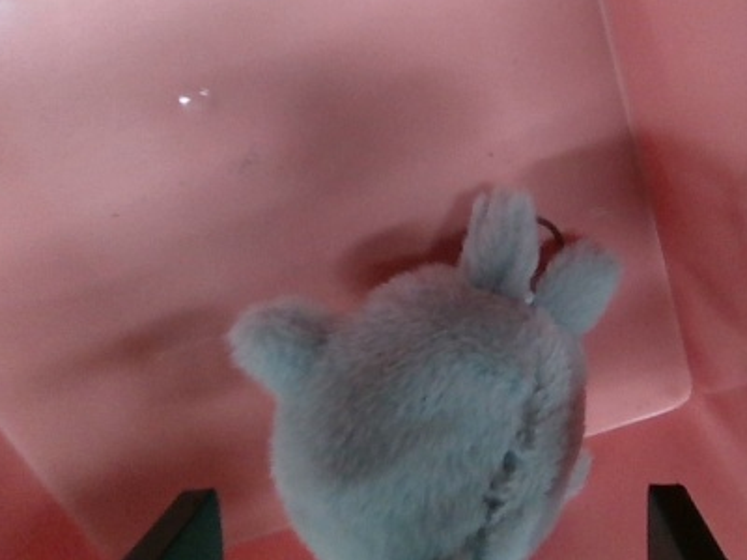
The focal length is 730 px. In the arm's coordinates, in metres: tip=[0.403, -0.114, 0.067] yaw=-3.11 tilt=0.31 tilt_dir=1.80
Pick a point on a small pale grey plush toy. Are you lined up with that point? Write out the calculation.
Small pale grey plush toy: pixel (426, 458)
Where the gripper would land: (434, 499)
Offset right in the picture ≈ -0.002 m
Offset up in the picture ≈ 0.008 m
Picture right, in the arm's axes = (cos(yaw), sin(yaw)) = (cos(-3.11), sin(-3.11)) = (-1.000, -0.032)
Picture up, in the arm's axes = (-sin(yaw), cos(yaw)) = (0.032, -1.000)
Move = offset right × picture right + offset up × picture up = -0.002 × (-1.000, -0.032) + 0.008 × (0.032, -1.000) = (0.002, -0.008) m
New position = tip + move = (0.403, -0.114) + (0.002, -0.008) = (0.405, -0.122) m
Distance to move = √(0.002² + (-0.008)²) = 0.008 m
Lined up (within 0.02 m)? 0.008 < 0.02, so yes
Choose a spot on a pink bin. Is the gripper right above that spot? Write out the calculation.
Pink bin: pixel (219, 42)
Where the gripper would land: (434, 499)
Offset right in the picture ≈ -0.052 m
Offset up in the picture ≈ 0.092 m
Picture right, in the arm's axes = (cos(yaw), sin(yaw)) = (cos(-3.11), sin(-3.11)) = (-1.000, -0.032)
Picture up, in the arm's axes = (-sin(yaw), cos(yaw)) = (0.032, -1.000)
Move = offset right × picture right + offset up × picture up = -0.052 × (-1.000, -0.032) + 0.092 × (0.032, -1.000) = (0.055, -0.090) m
New position = tip + move = (0.403, -0.114) + (0.055, -0.090) = (0.458, -0.204) m
Distance to move = √(0.055² + (-0.090)²) = 0.105 m
Lined up (within 0.02 m)? 0.105 ≥ 0.02, so no
